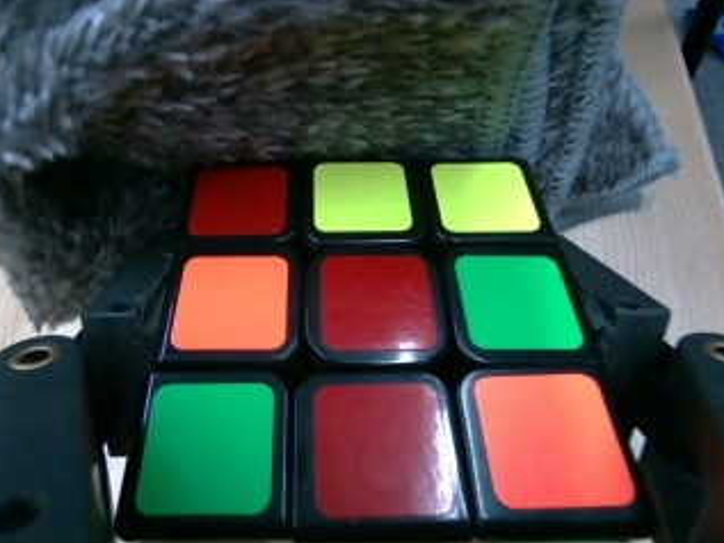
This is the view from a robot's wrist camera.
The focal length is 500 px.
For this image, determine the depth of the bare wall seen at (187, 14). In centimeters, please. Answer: bare wall not visible
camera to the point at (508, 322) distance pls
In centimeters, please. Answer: 7.5 cm
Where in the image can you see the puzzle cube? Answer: (377, 338)
